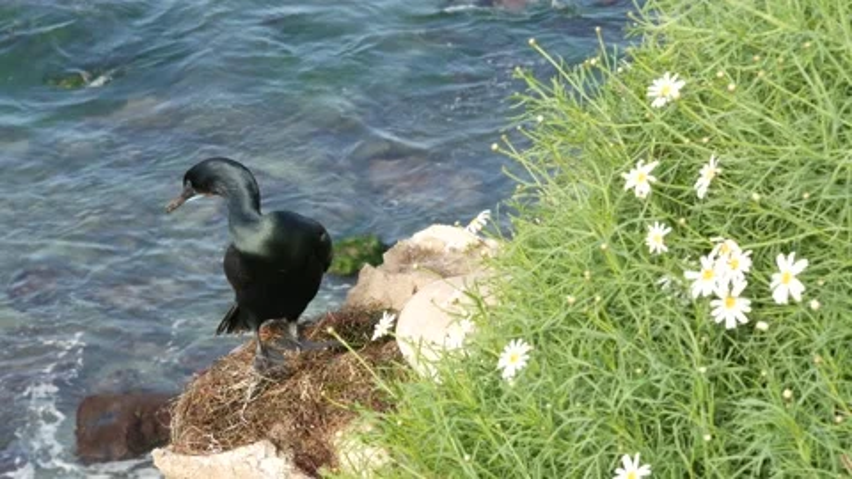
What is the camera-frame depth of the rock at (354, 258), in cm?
932.0
